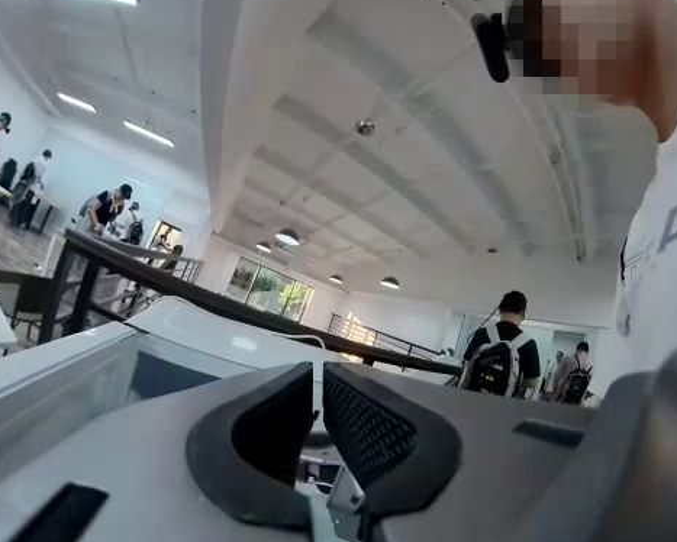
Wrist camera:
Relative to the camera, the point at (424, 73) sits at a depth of 176.1cm.
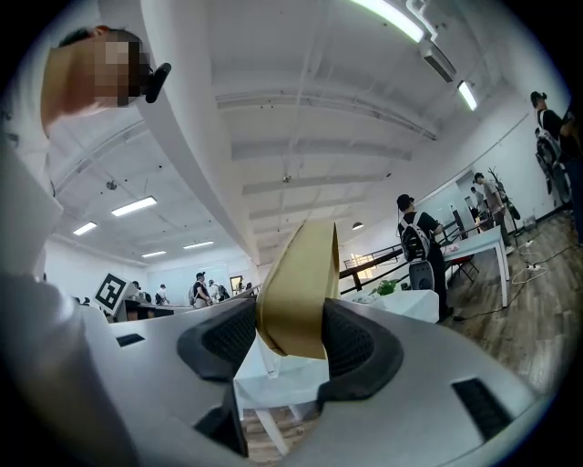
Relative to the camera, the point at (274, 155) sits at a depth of 272.4cm.
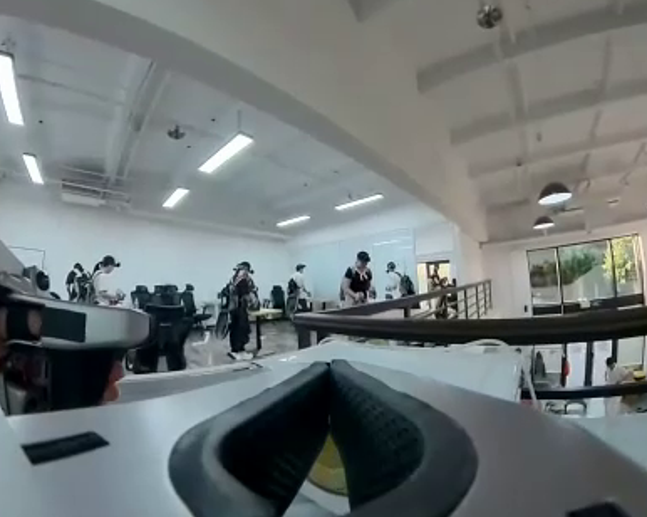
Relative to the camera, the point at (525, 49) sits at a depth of 186.5cm.
